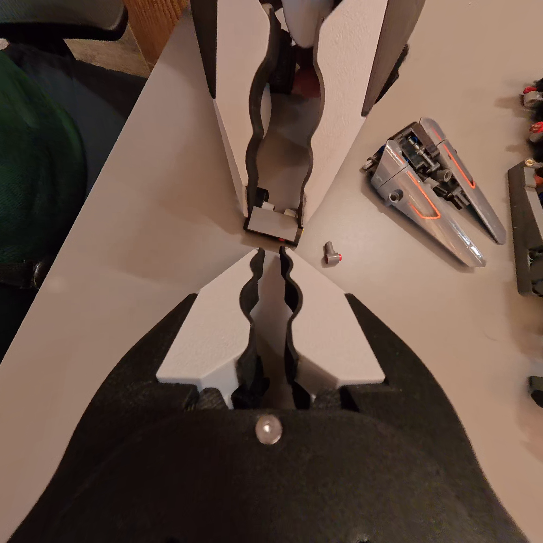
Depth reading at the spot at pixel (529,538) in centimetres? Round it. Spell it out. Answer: Thirteen centimetres
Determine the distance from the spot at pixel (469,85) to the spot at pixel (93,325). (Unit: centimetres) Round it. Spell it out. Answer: Thirty-five centimetres
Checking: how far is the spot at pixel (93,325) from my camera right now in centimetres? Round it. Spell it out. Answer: Fifteen centimetres
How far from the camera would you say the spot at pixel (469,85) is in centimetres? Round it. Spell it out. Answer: Twenty centimetres
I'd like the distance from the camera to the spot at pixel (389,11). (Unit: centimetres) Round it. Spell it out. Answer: Nine centimetres
